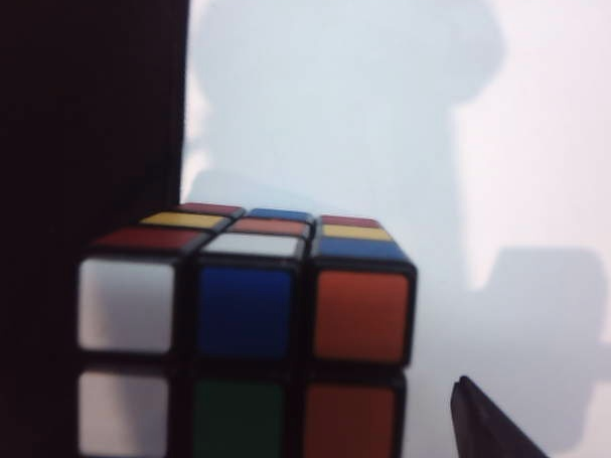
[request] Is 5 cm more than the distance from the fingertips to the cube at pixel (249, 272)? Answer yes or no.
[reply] Yes.
